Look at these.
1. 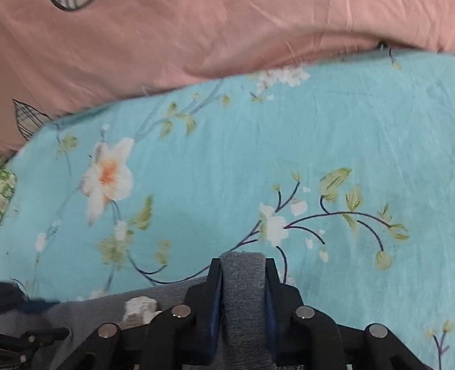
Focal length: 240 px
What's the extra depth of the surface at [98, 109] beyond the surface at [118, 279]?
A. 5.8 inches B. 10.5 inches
A.
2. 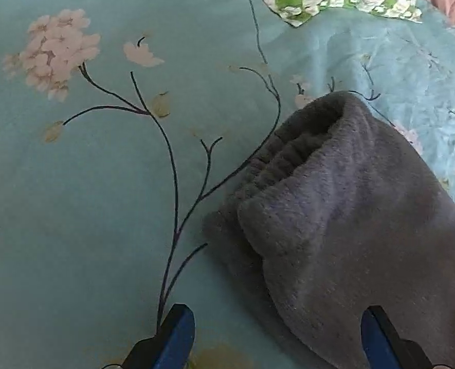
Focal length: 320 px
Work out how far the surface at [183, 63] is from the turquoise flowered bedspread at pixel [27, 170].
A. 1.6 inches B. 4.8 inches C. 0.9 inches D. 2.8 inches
B.
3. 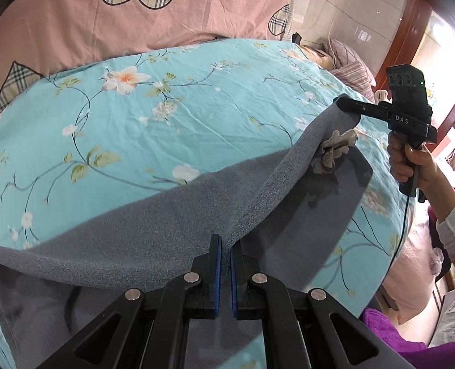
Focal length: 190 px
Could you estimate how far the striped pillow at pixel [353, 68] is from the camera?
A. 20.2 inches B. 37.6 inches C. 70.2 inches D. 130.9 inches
B.
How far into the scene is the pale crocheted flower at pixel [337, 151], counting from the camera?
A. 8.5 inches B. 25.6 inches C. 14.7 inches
A.
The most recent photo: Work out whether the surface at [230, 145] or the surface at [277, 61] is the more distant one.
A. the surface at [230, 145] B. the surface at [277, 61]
B.
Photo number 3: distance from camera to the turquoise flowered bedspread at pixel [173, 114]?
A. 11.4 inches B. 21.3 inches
A.
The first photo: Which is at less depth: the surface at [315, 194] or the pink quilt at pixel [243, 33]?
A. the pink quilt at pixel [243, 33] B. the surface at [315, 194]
B.
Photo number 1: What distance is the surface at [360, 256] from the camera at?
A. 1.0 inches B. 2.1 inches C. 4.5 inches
C.
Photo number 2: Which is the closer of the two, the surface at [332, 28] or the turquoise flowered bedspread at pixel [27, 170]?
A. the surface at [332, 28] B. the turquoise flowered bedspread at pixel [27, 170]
B.
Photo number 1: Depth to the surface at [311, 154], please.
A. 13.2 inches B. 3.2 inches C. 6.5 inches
C.
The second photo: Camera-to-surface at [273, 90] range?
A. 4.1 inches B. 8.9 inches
B.
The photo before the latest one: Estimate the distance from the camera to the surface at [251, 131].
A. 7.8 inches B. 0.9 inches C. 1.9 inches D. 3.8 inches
A.
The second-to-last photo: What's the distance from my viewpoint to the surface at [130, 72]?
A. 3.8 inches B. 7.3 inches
B.
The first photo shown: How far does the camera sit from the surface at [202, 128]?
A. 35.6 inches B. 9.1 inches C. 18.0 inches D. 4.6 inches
B.
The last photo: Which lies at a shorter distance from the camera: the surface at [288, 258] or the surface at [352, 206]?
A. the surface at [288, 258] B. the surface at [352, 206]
A.
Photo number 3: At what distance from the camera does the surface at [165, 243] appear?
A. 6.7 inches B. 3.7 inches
A.
